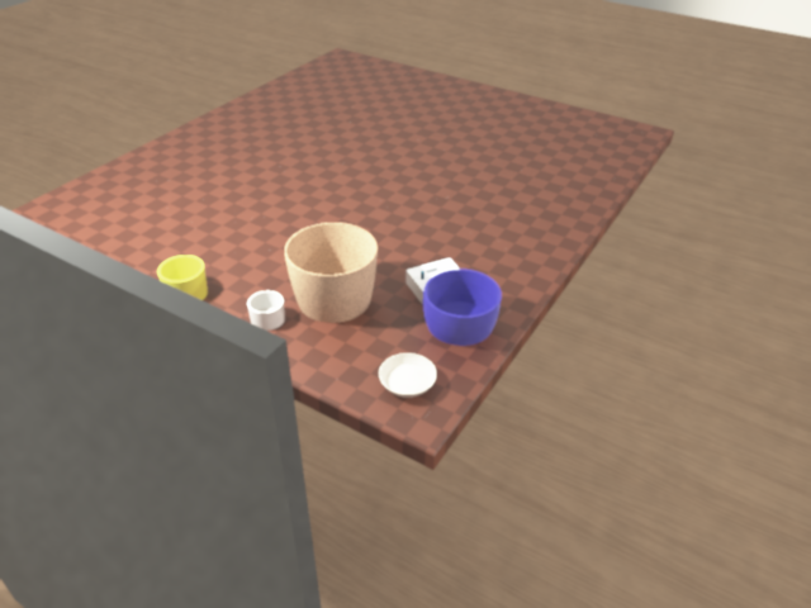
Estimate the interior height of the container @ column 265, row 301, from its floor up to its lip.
0.029 m

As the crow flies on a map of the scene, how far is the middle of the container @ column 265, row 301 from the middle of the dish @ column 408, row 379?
0.236 m

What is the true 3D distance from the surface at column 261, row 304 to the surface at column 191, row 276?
0.133 m

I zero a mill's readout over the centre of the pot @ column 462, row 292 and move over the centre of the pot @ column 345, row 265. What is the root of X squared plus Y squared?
0.192 m

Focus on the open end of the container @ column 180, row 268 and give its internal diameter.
0.058 m

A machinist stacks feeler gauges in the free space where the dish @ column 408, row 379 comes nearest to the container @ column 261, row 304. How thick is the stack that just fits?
0.175 m

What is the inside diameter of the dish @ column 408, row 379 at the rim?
0.071 m

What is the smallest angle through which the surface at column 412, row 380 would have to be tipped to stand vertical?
90 deg

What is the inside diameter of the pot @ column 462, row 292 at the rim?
0.101 m

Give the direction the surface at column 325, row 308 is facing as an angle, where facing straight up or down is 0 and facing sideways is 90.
81 deg

